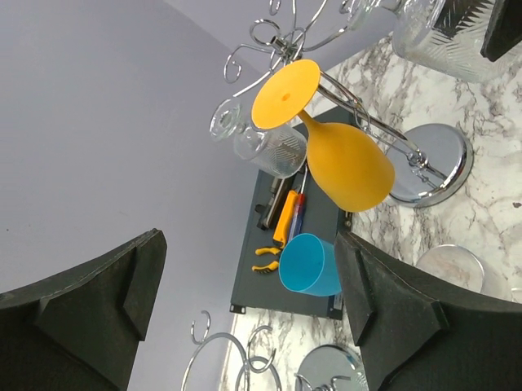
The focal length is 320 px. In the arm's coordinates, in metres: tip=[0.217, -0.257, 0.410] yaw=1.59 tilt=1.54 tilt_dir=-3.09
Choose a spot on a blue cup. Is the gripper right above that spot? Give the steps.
Blue cup: at (307, 261)
Spot straight below the gripper: right of the image
Offset right in the image ≈ -0.194 m
Offset up in the image ≈ 0.147 m
Image right, in the arm's axes = (cos(yaw), sin(yaw)) = (cos(1.59), sin(1.59)) = (-0.019, 1.000)
Image up, in the arm's axes = (-sin(yaw), cos(yaw)) = (-1.000, -0.019)
Move = offset right × image right + offset up × image up = -0.194 × (-0.019, 1.000) + 0.147 × (-1.000, -0.019) = (-0.143, -0.197) m
Target = tip + move = (0.217, -0.257) + (-0.143, -0.197) = (0.074, -0.454) m
Length of the move = √((-0.143)² + (-0.197)²) = 0.243 m
Lined up (within 0.02 m)? 0.243 ≥ 0.02, so no
